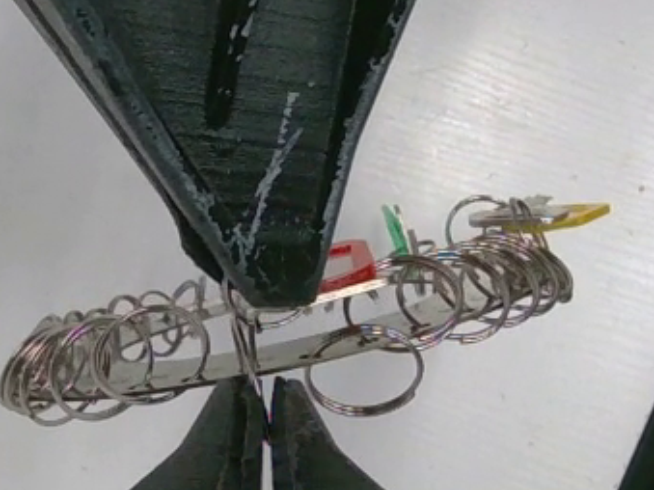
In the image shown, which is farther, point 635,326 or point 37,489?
point 37,489

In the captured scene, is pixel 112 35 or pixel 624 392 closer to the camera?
pixel 112 35

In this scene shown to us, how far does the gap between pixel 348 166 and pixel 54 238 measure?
29.4 cm

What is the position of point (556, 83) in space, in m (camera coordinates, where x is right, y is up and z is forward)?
(0.099, 0.070, 0.376)

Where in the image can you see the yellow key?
(568, 215)

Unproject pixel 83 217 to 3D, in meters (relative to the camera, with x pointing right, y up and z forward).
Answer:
(-0.116, 0.013, 0.394)

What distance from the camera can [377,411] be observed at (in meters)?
0.387

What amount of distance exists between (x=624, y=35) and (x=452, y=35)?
73 mm

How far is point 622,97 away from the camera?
374mm

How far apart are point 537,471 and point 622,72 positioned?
0.181m

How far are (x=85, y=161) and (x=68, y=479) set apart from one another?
15.6 cm

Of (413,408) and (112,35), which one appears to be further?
(413,408)

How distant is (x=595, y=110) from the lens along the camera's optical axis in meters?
0.375

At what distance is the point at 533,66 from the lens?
1.234 feet

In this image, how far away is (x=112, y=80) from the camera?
111mm

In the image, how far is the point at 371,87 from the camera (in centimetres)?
12.7

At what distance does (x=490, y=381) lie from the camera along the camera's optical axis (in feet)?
1.259

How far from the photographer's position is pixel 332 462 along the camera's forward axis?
102 millimetres
